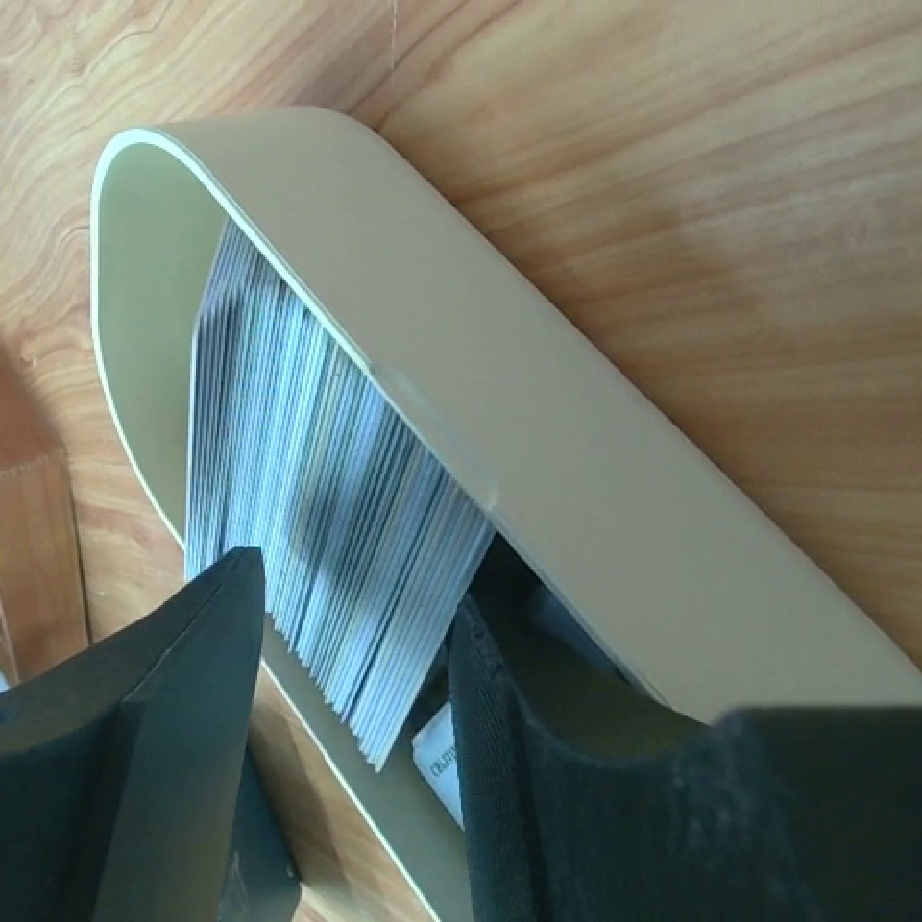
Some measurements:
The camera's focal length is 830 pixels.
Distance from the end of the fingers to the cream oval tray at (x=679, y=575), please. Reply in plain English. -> Measured at the fingertips, my distance to the cream oval tray at (x=679, y=575) is 6.2 cm.
